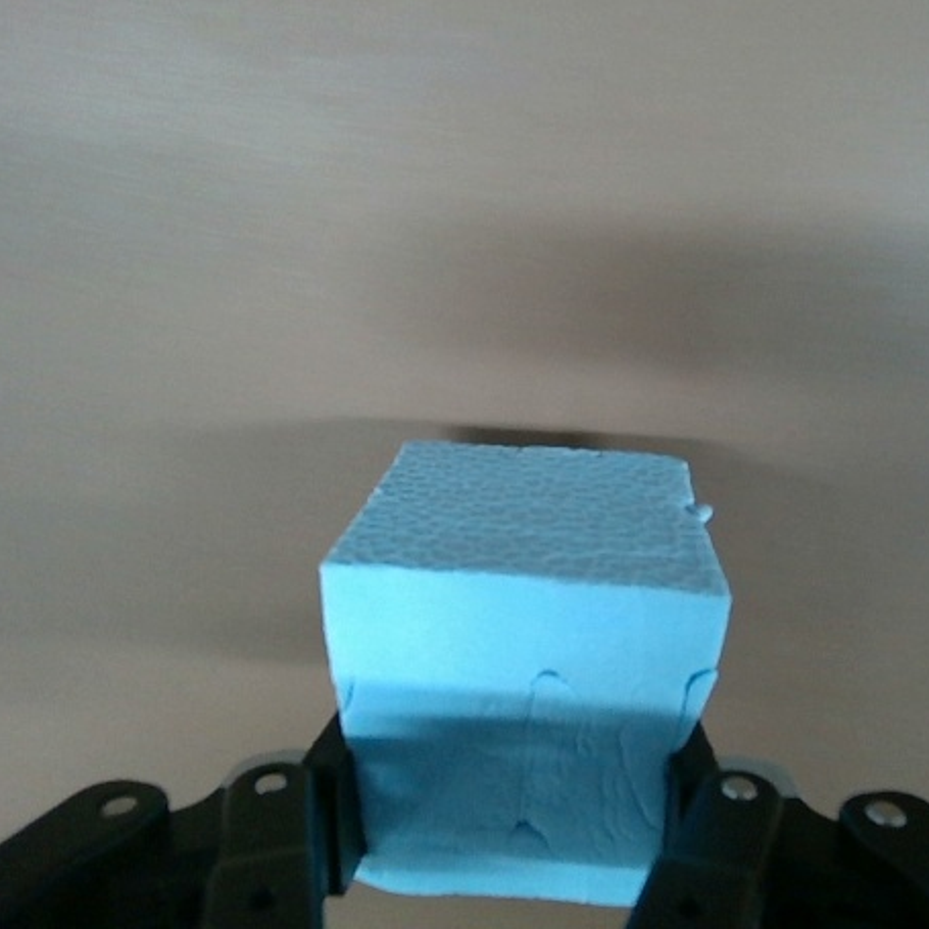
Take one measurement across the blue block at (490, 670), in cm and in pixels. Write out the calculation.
Actual size ~ 5.8 cm
Opposite edges: (330, 662), (713, 683)
Size in the image = sqrt((713 - 330)**2 + (683 - 662)**2) = 384 px
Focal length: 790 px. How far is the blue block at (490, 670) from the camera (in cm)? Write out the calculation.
Distance = focal length * actual size / size in the image = 790 * 5.8 / 384 = 11.9 cm
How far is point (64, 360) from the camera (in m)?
0.17
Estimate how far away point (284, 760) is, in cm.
12.2
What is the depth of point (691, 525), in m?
0.14
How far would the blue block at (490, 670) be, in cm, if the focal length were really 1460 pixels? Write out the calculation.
Distance = focal length * actual size / size in the image = 1460 * 5.8 / 384 = 22.1 cm
